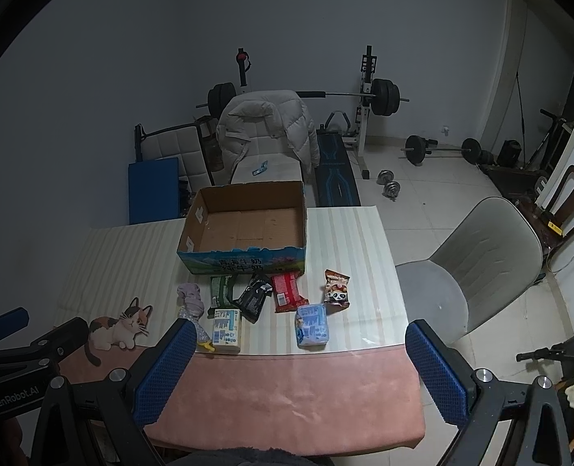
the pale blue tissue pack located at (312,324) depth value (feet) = 1.8
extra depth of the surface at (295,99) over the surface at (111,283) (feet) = 2.2
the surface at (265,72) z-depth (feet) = 6.1
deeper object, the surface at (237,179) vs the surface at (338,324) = surface at (237,179)
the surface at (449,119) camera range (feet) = 6.7
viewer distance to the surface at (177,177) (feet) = 4.1
